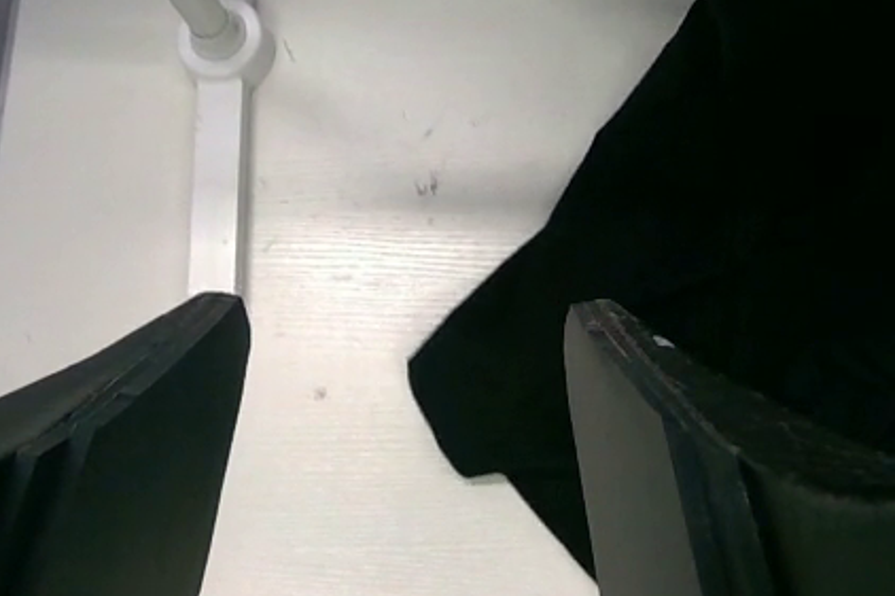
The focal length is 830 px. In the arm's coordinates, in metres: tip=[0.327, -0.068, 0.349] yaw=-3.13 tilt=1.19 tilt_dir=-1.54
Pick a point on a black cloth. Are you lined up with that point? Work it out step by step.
Black cloth: at (876, 300)
Where the gripper would land if it went straight down: (459, 424)
Gap right in the image: about 0.218 m
Gap up in the image: about 0.059 m
Image right, in the arm's axes = (cos(yaw), sin(yaw)) = (cos(-3.13), sin(-3.13)) = (-1.000, -0.012)
Image up, in the arm's axes = (-sin(yaw), cos(yaw)) = (0.012, -1.000)
Move = gap right * image right + gap up * image up = 0.218 * (-1.000, -0.012) + 0.059 * (0.012, -1.000) = (-0.217, -0.062) m
New position = tip + move = (0.327, -0.068) + (-0.217, -0.062) = (0.110, -0.130) m
Distance to move = sqrt((-0.217)^2 + (-0.062)^2) = 0.226 m
Lined up (within 0.02 m)? 0.226 >= 0.02, so no
